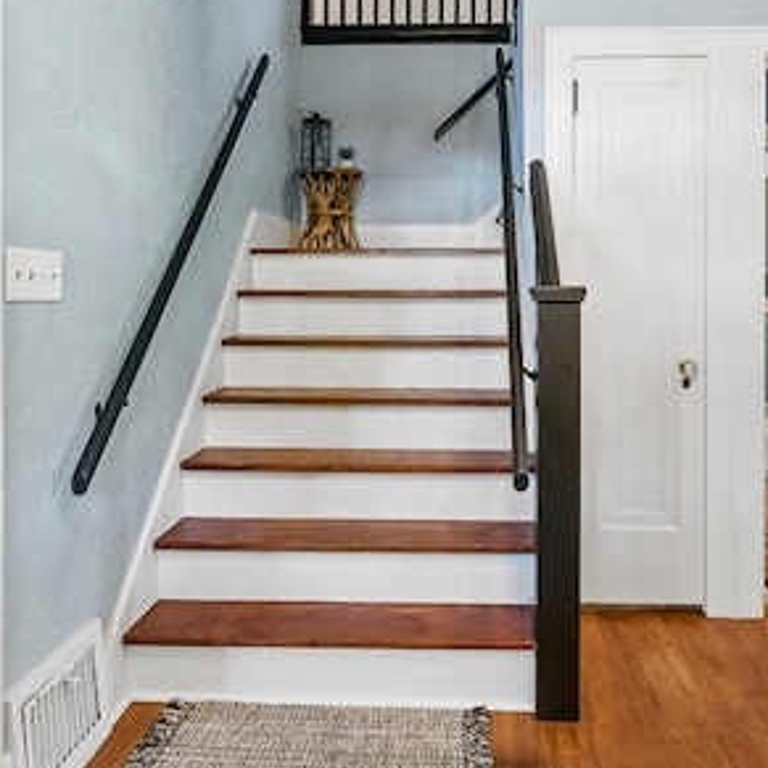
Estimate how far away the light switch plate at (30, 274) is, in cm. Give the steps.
Endpoints: (5, 274), (63, 274)
Real span ≈ 12.5 cm
Span in the image = 63 − 5 = 58 px
Focal length ≈ 830 px
Distance = focal length × real span ÷ span in the image = 830 × 12.5 ÷ 58 = 178.9 cm
